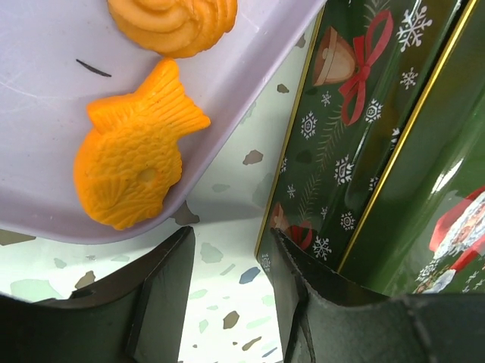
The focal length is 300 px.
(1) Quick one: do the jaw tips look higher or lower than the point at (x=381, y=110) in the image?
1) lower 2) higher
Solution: 1
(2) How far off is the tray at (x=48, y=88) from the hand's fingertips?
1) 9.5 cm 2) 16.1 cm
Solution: 1
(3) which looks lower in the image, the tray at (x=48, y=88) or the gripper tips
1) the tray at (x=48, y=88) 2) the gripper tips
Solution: 2
